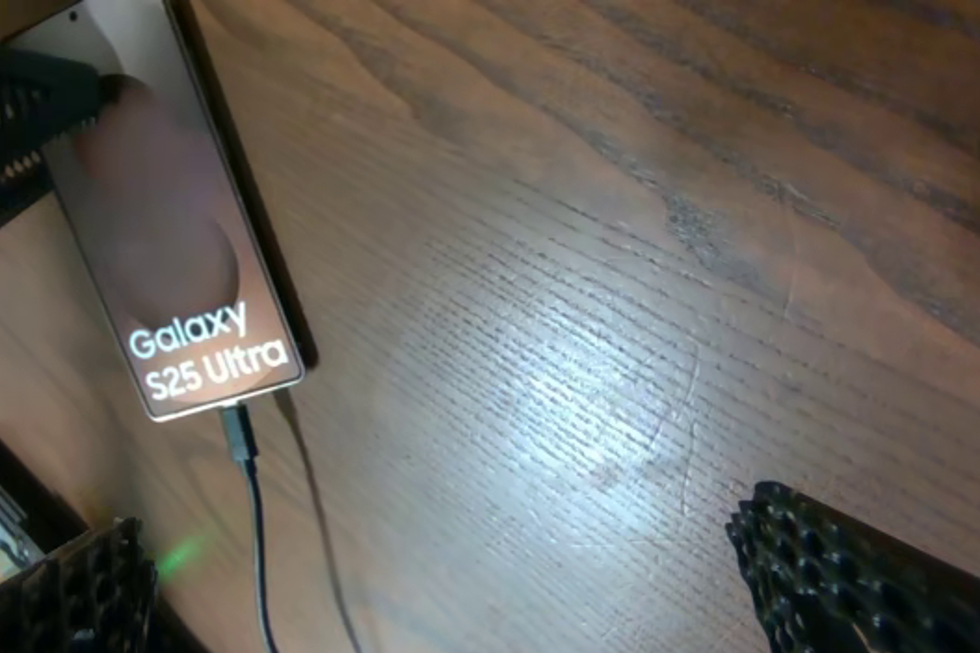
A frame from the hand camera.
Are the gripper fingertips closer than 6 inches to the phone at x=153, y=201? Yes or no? no
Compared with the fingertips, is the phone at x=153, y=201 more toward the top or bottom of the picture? top
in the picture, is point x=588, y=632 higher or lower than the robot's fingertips lower
